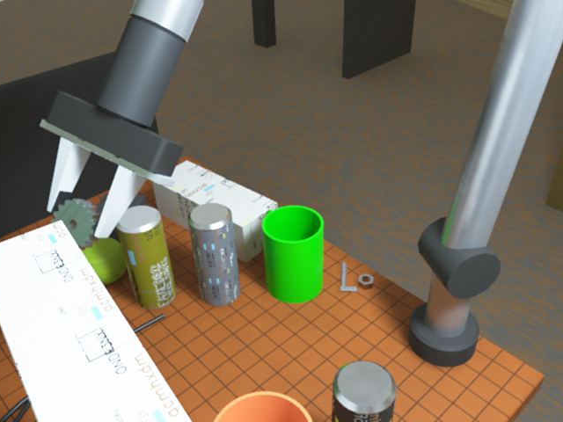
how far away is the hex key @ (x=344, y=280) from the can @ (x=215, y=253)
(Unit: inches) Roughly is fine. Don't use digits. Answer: Seven inches
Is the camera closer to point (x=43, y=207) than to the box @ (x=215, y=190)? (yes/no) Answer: No
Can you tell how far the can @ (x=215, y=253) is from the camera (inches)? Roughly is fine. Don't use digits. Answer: Twenty-six inches
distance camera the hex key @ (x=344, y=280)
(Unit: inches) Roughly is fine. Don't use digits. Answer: Twenty-nine inches
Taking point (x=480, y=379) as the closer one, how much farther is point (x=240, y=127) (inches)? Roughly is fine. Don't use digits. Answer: Seventy-five inches
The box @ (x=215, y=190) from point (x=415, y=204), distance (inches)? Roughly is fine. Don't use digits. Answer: Fifty-two inches
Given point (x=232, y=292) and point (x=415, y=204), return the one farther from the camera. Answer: Point (x=415, y=204)
